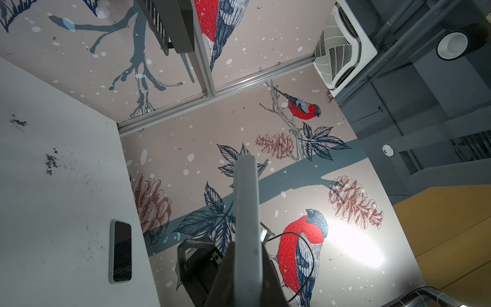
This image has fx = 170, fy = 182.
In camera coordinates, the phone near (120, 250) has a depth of 48.2 cm.
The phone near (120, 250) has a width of 6.2 cm.
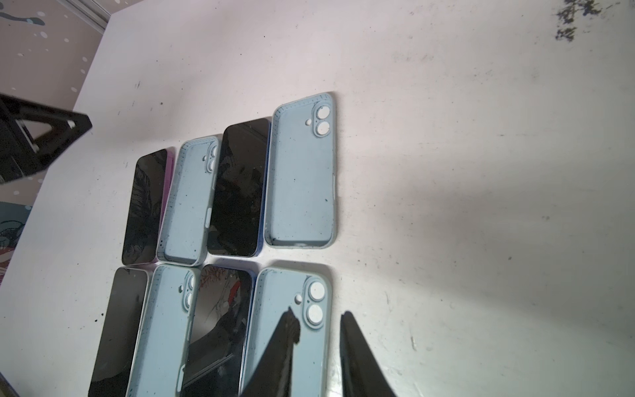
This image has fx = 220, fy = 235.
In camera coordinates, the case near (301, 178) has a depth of 23.4 cm.
